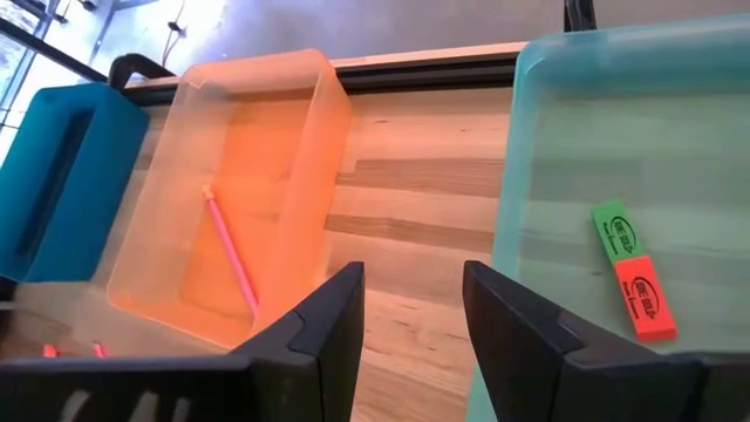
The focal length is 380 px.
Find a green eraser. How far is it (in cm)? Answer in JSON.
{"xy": [618, 236], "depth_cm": 24.6}
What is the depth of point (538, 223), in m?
0.277
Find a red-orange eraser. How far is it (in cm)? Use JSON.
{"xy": [645, 300], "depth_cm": 23.0}
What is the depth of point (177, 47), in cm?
230.8
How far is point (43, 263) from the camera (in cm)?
42.9
